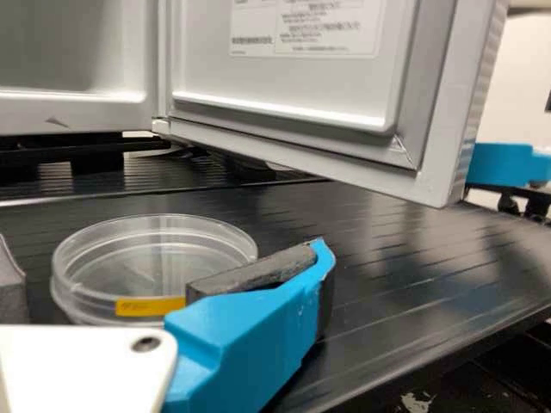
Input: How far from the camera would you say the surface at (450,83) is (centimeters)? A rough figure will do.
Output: Looks like 22cm.
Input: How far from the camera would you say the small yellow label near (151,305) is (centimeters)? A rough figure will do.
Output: Looks like 15cm.
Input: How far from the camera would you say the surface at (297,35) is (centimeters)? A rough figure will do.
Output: Looks like 29cm.
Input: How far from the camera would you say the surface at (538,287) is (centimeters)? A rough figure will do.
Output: Looks like 23cm.
